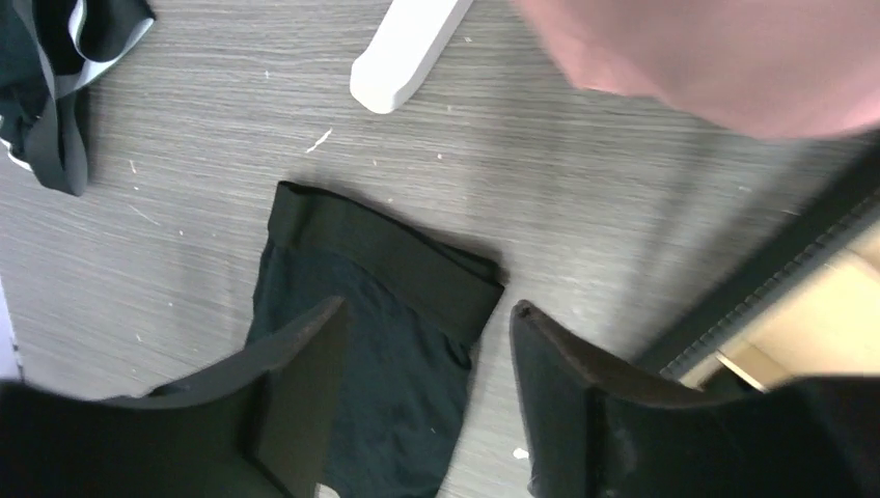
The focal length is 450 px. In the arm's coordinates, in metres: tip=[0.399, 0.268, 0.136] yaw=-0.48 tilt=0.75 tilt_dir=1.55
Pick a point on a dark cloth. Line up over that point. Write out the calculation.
Dark cloth: at (419, 289)
Where the gripper would land: (508, 244)
Offset right in the image ≈ -0.052 m
Offset up in the image ≈ -0.030 m
Image right, in the arm's axes = (cos(yaw), sin(yaw)) = (cos(-0.48), sin(-0.48)) = (0.887, -0.462)
Image up, in the arm's axes = (-sin(yaw), cos(yaw)) = (0.462, 0.887)
Move = offset right × image right + offset up × image up = -0.052 × (0.887, -0.462) + (-0.030) × (0.462, 0.887) = (-0.060, -0.003) m
Goal = tip + move = (0.399, 0.268) + (-0.060, -0.003) = (0.339, 0.265) m
Distance to move = √((-0.060)² + (-0.003)²) = 0.060 m
Lined up before the move (within 0.02 m)? 0.060 ≥ 0.02, so no
